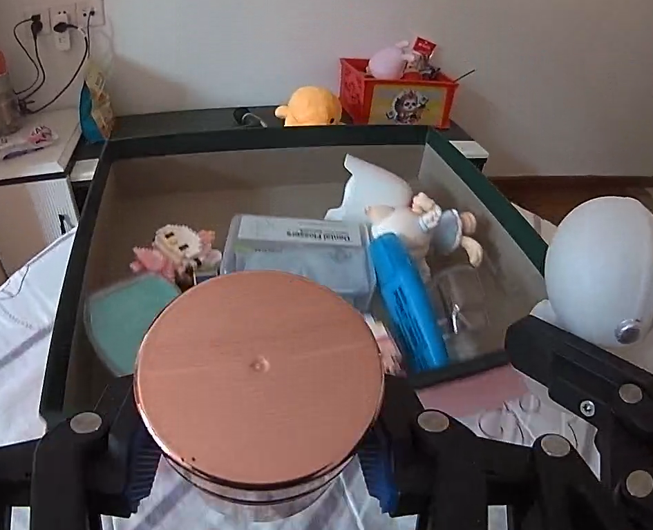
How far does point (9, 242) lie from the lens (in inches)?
37.14

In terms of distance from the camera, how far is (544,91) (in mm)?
1590

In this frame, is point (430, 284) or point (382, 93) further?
point (382, 93)

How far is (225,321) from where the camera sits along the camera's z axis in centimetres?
8.1

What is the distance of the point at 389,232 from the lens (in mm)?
257

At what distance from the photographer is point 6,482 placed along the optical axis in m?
0.056

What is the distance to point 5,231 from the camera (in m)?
0.915

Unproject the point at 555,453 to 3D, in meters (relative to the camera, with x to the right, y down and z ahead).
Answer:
(0.047, 0.038, 0.071)

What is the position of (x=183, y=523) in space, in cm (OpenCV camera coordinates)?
(-5.8, 11.8, 15.8)

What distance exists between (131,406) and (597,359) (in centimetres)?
11.6

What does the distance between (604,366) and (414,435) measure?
60 millimetres

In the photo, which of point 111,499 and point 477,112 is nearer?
point 111,499

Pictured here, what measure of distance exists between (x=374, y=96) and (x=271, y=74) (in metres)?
0.345

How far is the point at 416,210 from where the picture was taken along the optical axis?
0.276 metres

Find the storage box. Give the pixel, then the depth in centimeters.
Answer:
(459, 164), 33.2 centimeters

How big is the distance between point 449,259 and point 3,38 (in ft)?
4.422

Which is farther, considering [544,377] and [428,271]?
[428,271]

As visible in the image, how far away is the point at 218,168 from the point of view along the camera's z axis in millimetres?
331
